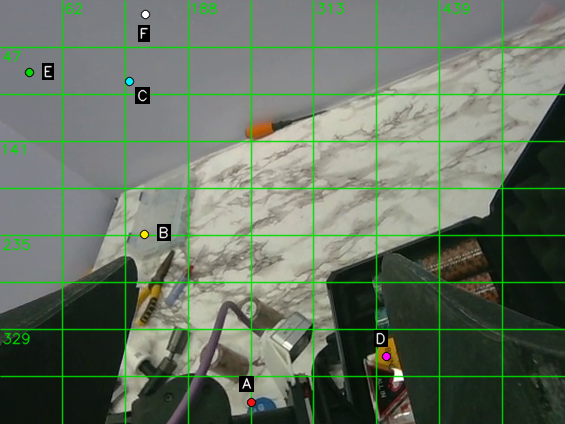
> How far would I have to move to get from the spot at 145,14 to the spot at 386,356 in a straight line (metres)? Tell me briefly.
My estimate is 0.674 meters.
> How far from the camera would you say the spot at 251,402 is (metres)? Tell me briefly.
Around 0.579 meters.
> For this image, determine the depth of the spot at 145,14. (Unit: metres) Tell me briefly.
Somewhere near 0.721 meters.
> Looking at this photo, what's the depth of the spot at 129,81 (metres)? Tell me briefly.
Estimated at 0.838 meters.
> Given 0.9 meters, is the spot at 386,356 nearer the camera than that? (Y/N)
Y
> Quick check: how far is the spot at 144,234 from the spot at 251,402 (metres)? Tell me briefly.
Close to 0.465 meters.
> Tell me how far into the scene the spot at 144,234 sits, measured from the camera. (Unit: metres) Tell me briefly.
Its depth is about 0.899 meters.
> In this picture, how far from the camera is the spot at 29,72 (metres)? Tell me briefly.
0.834 meters.
